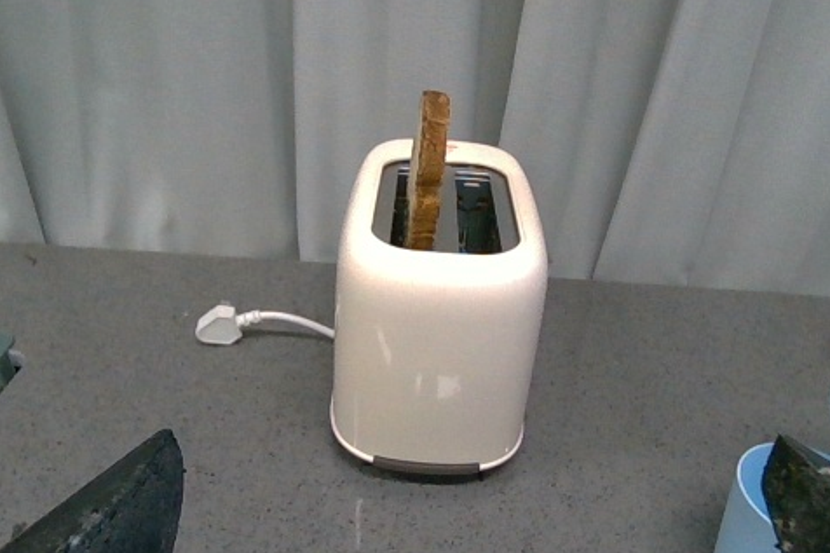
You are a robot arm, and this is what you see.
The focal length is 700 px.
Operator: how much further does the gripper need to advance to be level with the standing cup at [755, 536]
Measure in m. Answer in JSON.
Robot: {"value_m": 0.187}
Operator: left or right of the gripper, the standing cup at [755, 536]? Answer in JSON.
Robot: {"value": "right"}
